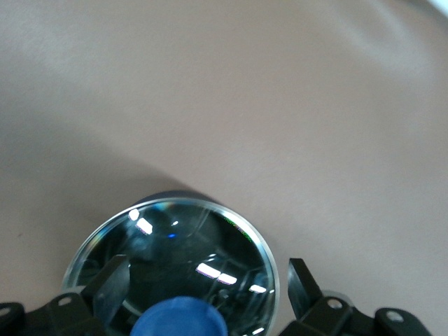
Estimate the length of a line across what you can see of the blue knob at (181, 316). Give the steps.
Physical size ~ 4.8 cm
Endpoints: (141, 316), (221, 316)
Apparent size = 221 - 141 = 80 px
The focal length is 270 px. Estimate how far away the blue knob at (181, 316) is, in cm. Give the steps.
Distance from the camera = focal length * physical size / apparent size = 270 * 4.8 / 80 = 16.2 cm
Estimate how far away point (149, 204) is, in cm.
20.8
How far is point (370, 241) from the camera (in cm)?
34.2
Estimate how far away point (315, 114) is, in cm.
31.5
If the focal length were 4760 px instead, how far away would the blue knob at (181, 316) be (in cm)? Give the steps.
Distance from the camera = focal length * physical size / apparent size = 4760 * 4.8 / 80 = 285.6 cm
